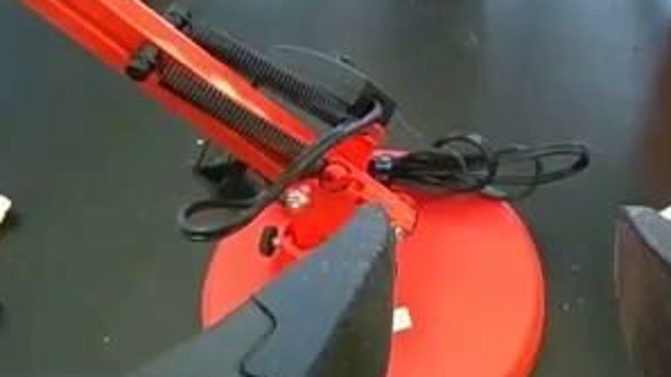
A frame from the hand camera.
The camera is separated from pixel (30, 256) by 377mm.
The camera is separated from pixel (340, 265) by 85mm.
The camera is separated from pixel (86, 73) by 455mm.
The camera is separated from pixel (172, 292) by 355mm.
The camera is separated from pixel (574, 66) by 417mm.
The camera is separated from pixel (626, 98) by 398mm.
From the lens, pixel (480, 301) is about 306mm away.
